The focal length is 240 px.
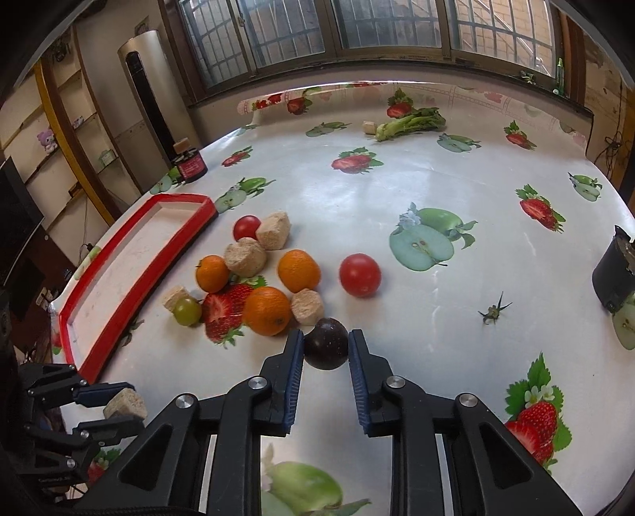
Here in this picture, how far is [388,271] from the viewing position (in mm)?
198

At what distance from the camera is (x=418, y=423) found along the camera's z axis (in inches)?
2.34

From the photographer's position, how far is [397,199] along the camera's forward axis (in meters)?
0.25

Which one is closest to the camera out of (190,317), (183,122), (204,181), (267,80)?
(190,317)

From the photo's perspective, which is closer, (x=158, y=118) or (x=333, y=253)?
(x=333, y=253)

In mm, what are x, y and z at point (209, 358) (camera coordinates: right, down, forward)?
(-94, 70, 177)

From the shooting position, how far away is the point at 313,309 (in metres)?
0.17

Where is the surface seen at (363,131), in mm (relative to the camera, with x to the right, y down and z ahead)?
(76, -274, 410)

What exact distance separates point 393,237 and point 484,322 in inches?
4.41

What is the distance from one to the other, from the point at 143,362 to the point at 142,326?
46 mm

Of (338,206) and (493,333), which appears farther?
(338,206)

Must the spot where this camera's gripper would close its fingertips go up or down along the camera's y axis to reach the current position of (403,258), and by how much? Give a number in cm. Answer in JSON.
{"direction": "up", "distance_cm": 4.9}

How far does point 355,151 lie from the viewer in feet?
1.15

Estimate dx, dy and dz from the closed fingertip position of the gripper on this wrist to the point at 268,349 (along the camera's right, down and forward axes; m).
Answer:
(-0.042, 0.021, 0.045)

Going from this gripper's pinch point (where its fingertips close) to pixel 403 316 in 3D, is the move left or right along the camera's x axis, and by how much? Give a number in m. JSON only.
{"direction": "right", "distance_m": 0.057}

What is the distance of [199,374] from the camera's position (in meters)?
0.17

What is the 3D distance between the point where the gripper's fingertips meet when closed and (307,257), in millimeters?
74

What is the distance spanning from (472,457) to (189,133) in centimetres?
228.3

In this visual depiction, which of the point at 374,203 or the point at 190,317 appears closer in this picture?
the point at 190,317

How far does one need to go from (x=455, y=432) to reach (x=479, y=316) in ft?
0.40

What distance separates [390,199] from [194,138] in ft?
6.96

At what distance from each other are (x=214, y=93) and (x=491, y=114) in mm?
2080

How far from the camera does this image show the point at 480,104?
0.34m

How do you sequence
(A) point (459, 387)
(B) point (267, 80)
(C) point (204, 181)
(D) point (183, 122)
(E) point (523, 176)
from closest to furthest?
1. (A) point (459, 387)
2. (E) point (523, 176)
3. (C) point (204, 181)
4. (B) point (267, 80)
5. (D) point (183, 122)

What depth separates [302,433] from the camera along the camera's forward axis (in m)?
0.13

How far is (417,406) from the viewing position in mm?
67

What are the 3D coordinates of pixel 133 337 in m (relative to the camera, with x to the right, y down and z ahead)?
(-0.211, 0.071, 0.204)
